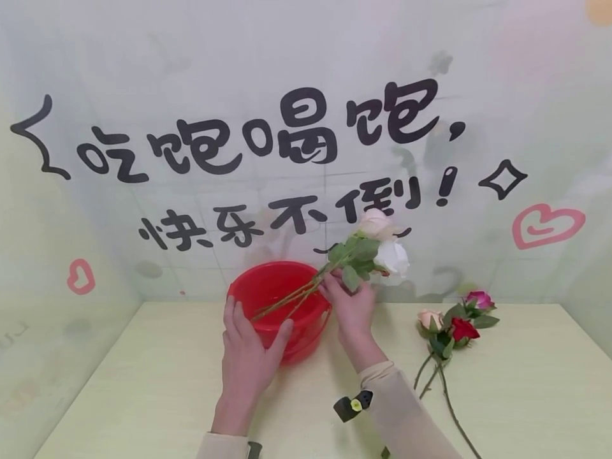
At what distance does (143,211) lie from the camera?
590mm

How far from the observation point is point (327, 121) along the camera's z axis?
48.2 cm

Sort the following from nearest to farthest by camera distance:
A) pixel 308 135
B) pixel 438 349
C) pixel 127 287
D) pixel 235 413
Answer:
pixel 235 413 → pixel 308 135 → pixel 438 349 → pixel 127 287

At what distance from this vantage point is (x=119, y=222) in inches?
24.21

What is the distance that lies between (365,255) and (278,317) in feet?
0.707

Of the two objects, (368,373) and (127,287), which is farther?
(127,287)

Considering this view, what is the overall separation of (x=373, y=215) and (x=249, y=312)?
1.021ft

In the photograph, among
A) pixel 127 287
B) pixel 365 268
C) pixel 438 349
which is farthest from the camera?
pixel 127 287

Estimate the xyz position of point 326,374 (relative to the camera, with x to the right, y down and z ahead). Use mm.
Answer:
(38, 310, 595)

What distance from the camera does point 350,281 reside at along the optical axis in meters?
0.510

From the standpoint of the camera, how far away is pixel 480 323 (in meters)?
0.659

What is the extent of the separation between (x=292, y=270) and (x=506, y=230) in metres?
0.424

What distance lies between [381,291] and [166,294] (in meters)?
0.536

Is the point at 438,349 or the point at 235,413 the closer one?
the point at 235,413

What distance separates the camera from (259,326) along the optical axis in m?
0.566

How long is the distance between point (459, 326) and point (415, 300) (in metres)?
0.128

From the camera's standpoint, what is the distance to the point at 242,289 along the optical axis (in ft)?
1.935

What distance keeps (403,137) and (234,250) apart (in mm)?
406

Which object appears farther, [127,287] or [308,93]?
[127,287]

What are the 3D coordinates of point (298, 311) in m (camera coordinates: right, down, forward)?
(-0.015, 0.171, 0.575)

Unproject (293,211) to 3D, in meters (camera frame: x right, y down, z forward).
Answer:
(-0.025, -0.039, 0.592)

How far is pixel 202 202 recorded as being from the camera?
0.569m

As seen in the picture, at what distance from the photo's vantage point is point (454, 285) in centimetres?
70.8
